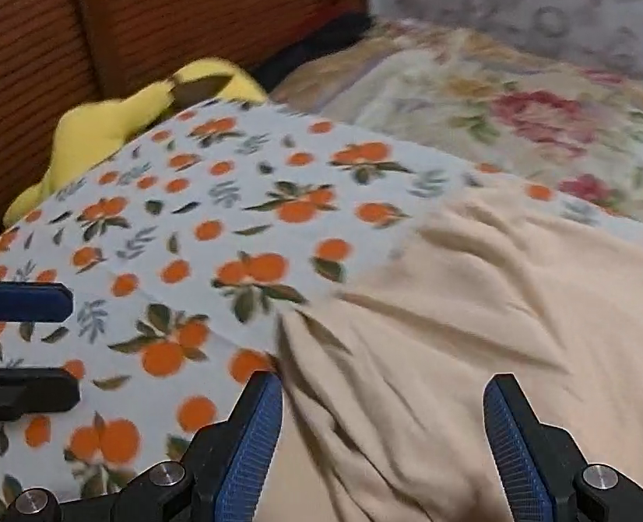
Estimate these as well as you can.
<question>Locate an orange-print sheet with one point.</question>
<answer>(207, 240)</answer>
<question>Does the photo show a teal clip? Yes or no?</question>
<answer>no</answer>
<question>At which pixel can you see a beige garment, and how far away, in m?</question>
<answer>(535, 366), 0.208 meters</answer>
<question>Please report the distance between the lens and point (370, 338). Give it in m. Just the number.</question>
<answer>0.234</answer>
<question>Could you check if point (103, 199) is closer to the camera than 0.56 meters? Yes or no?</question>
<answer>yes</answer>
